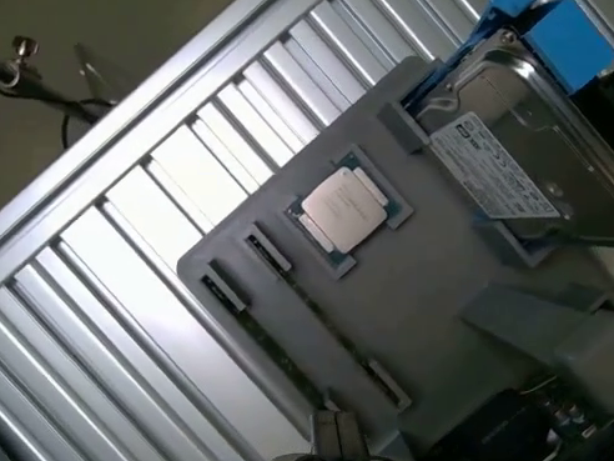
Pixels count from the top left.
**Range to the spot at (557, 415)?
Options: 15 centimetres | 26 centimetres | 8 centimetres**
26 centimetres

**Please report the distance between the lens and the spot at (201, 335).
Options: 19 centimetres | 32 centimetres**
32 centimetres

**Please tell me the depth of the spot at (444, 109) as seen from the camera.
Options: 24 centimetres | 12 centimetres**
24 centimetres

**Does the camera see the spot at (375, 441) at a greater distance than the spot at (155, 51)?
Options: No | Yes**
No

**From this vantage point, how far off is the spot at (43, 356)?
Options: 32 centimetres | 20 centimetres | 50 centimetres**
32 centimetres

